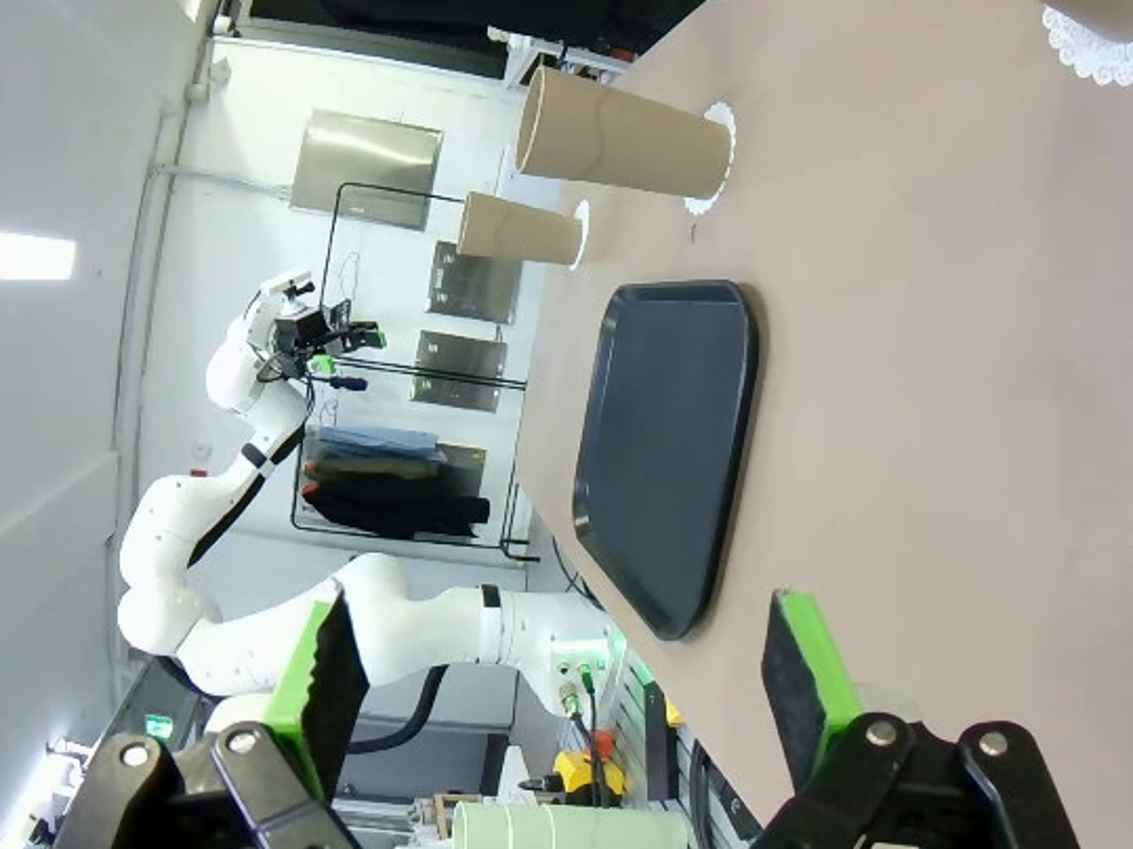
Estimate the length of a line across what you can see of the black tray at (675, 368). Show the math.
Real span ≈ 26.3 cm
Edges: (633, 607), (691, 282)
Span in pixels = √((691 − 633)² + (607 − 282)²) = 330 px
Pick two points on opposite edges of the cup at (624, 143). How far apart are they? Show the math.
Real span ≈ 6.7 cm
Edges: (617, 183), (634, 98)
Span in pixels = √((634 − 617)² + (183 − 98)²) = 87 px
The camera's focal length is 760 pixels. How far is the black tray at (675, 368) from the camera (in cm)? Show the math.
Depth = focal length × real span / span in pixels = 760 × 26.3 / 330 = 60.6 cm
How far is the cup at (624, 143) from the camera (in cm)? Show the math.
Depth = focal length × real span / span in pixels = 760 × 6.7 / 87 = 58.5 cm
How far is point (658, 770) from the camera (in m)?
0.824
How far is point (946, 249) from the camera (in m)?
0.316
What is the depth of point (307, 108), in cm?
413.3
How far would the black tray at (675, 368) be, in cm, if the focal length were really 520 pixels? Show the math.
Depth = focal length × real span / span in pixels = 520 × 26.3 / 330 = 41.4 cm
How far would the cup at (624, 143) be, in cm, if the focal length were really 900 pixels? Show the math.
Depth = focal length × real span / span in pixels = 900 × 6.7 / 87 = 69.3 cm
